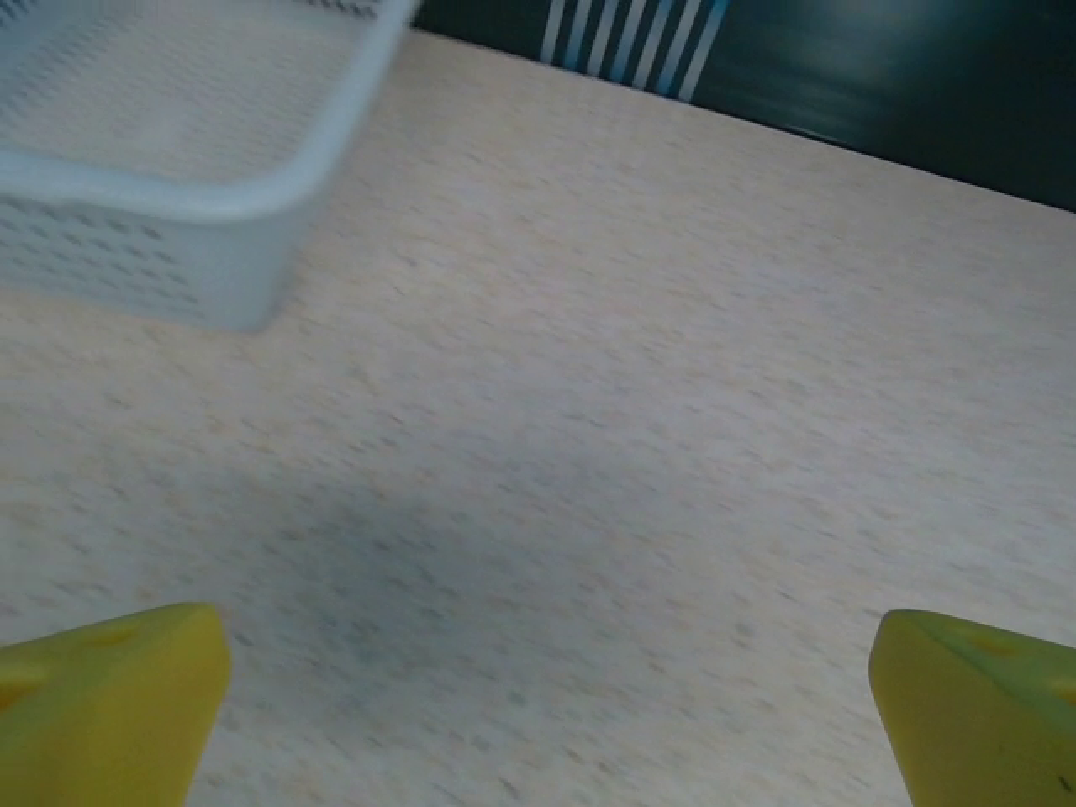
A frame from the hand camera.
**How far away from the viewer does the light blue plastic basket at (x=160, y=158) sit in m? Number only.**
0.338

